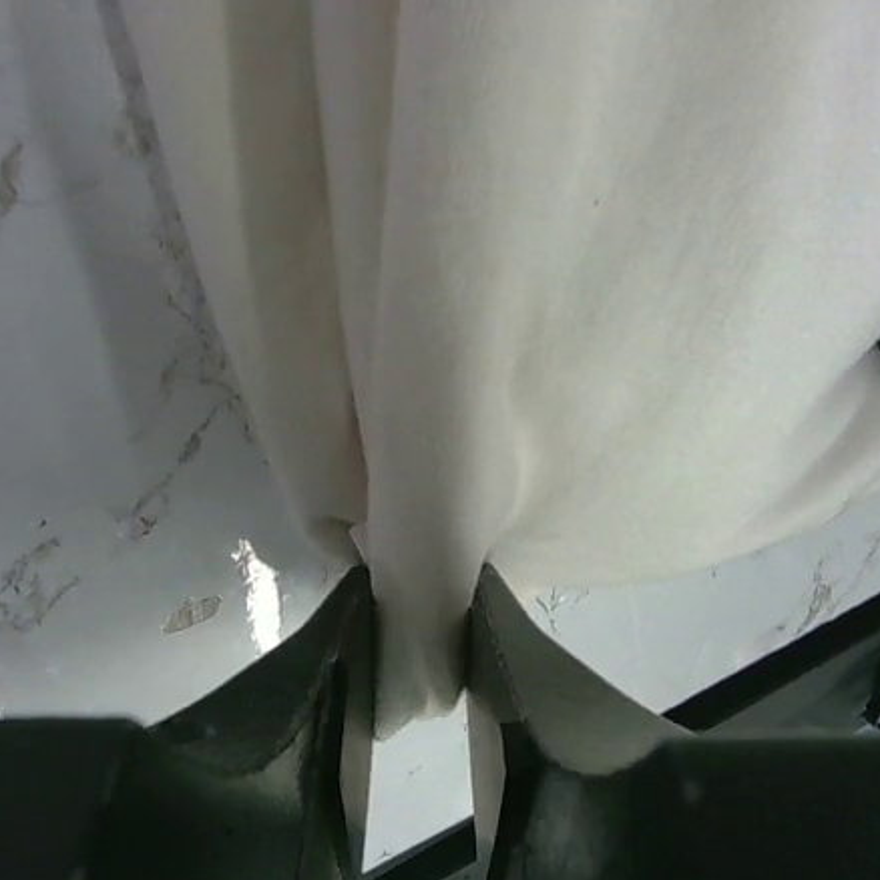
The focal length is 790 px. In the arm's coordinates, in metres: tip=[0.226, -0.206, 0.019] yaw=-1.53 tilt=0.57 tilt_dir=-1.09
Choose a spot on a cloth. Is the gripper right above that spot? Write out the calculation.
Cloth: pixel (557, 270)
Where the gripper would land: (418, 584)
Offset right in the picture ≈ 0.026 m
Offset up in the picture ≈ 0.056 m
Picture right, in the arm's axes = (cos(yaw), sin(yaw)) = (cos(-1.53), sin(-1.53)) = (0.041, -0.999)
Picture up, in the arm's axes = (-sin(yaw), cos(yaw)) = (0.999, 0.041)
Move = offset right * picture right + offset up * picture up = 0.026 * (0.041, -0.999) + 0.056 * (0.999, 0.041) = (0.057, -0.024) m
New position = tip + move = (0.226, -0.206) + (0.057, -0.024) = (0.283, -0.230) m
Length of the move = sqrt(0.057^2 + (-0.024)^2) = 0.062 m
Lined up (within 0.02 m)? 0.062 >= 0.02, so no
